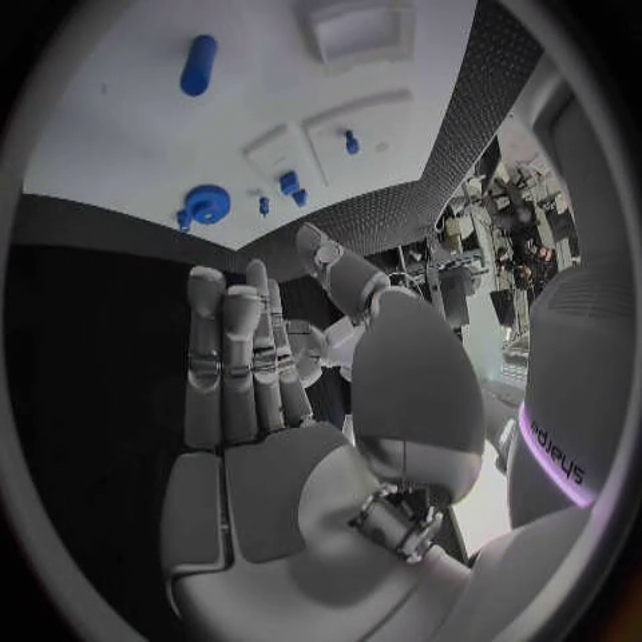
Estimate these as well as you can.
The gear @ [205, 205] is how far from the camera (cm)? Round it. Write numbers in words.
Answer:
eighteen centimetres
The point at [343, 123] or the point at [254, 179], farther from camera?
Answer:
the point at [254, 179]
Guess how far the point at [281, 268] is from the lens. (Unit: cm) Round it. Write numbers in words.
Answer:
fifty-nine centimetres
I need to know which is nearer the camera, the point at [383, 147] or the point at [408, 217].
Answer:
the point at [383, 147]
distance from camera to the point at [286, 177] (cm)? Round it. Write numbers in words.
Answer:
nineteen centimetres
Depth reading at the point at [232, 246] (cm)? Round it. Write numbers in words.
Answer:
thirty-four centimetres
